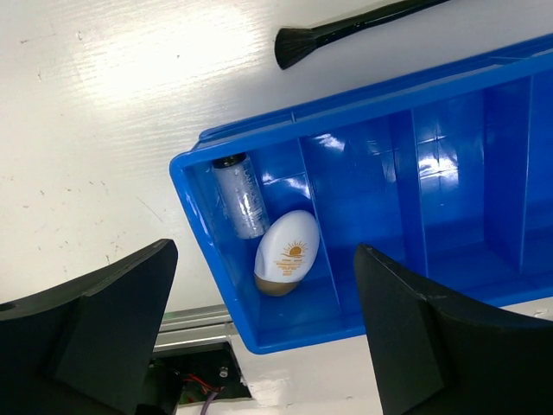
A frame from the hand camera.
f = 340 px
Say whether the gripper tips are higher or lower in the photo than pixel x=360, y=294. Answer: higher
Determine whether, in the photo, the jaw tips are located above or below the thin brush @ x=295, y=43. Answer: below
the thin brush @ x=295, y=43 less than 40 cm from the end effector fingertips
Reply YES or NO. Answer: YES
